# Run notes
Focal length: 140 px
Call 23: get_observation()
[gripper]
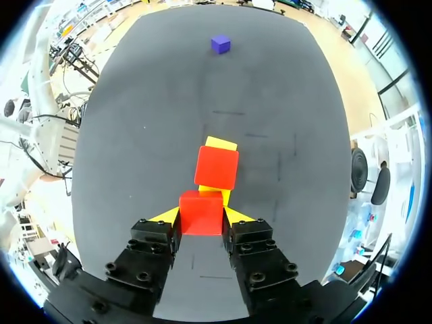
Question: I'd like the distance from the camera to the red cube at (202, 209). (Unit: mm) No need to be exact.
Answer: Estimated at 100 millimeters.

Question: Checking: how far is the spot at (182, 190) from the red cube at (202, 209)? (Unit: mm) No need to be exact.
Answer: It comes to 127 millimeters.

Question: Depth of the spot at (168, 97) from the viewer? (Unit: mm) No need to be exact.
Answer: 245 millimeters or so.

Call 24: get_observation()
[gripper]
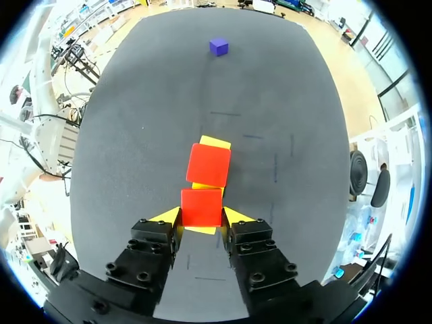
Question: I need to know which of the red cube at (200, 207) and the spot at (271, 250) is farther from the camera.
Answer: The red cube at (200, 207) is farther.

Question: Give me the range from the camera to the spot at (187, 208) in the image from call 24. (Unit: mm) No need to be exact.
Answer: Roughly 100 millimeters from the viewpoint.

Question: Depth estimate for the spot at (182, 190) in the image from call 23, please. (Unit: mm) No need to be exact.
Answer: I'd estimate 221 millimeters.

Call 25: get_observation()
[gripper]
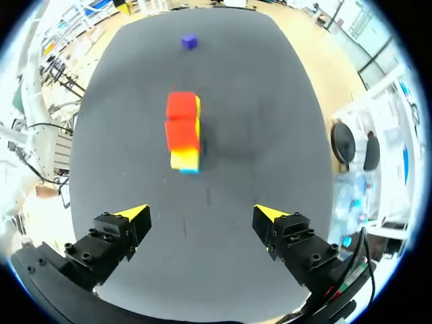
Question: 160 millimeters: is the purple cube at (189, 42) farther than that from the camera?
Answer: Yes.

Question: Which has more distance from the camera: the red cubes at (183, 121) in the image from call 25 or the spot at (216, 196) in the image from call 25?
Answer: I think the spot at (216, 196) in the image from call 25.

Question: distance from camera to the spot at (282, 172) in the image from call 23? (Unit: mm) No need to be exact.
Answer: Roughly 211 millimeters.

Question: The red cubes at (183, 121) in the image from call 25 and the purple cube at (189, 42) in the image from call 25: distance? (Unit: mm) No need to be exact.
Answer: Just about 291 millimeters.

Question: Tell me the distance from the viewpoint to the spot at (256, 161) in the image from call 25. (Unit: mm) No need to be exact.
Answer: Approximately 249 millimeters.

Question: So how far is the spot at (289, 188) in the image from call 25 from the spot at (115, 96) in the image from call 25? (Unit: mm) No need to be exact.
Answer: ~450 millimeters

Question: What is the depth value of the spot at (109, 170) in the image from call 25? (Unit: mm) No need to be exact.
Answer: I'd estimate 255 millimeters.

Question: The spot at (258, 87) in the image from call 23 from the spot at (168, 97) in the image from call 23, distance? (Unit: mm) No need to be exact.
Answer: About 171 millimeters, straight-line.

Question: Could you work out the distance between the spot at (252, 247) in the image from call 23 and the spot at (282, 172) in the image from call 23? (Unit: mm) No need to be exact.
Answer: Approximately 180 millimeters.

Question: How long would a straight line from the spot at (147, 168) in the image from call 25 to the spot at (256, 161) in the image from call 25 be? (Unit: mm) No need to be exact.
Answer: roughly 202 millimeters

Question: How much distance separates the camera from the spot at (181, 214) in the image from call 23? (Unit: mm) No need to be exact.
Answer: Its depth is about 100 millimeters.

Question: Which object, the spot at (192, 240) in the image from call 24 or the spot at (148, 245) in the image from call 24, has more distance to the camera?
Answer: Probably the spot at (192, 240) in the image from call 24.

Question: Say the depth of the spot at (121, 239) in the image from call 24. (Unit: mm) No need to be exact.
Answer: I'd estimate 214 millimeters.

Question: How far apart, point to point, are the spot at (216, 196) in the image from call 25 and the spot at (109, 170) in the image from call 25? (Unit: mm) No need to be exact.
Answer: It comes to 231 millimeters.

